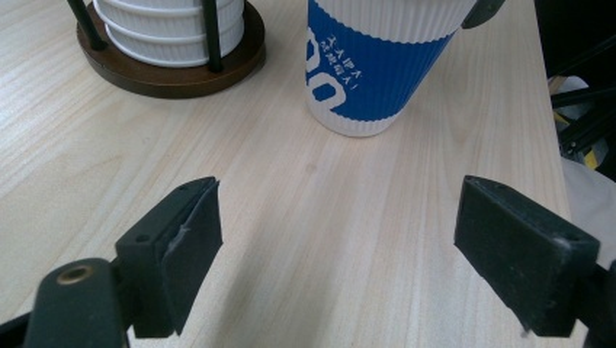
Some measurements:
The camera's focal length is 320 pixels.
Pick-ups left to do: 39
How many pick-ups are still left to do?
There are 39 pick-ups left to do.
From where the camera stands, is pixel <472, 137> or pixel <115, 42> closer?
pixel <115, 42>
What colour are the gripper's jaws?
Black
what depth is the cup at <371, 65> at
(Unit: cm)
13.6
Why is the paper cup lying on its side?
The paper cup isn't on its side; it is standing upright on the table.
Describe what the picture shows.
A gripper's two jaws are open above a pale wooden table, with a paper cup and a rack of stacked white items on a dark round base further back.
